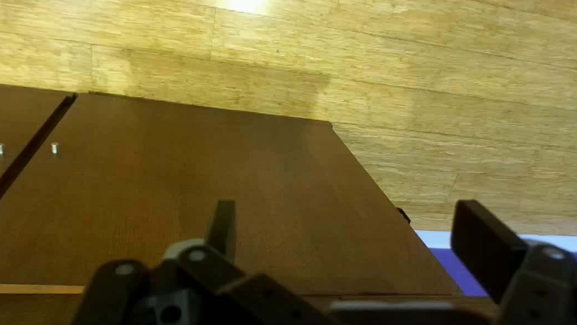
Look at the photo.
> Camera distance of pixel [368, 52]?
From where the picture was taken, pixel [368, 52] is about 116.3 cm away.
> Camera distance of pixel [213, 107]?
From where the picture was taken, pixel [213, 107] is about 113.4 cm away.
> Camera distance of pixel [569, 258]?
From where the picture was taken, pixel [569, 258] is about 11.8 cm away.
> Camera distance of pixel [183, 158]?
From where the picture was taken, pixel [183, 158] is about 81.7 cm away.
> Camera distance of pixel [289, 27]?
From where the picture was taken, pixel [289, 27] is about 108.3 cm away.
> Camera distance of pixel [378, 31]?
From where the picture was taken, pixel [378, 31] is about 114.3 cm away.
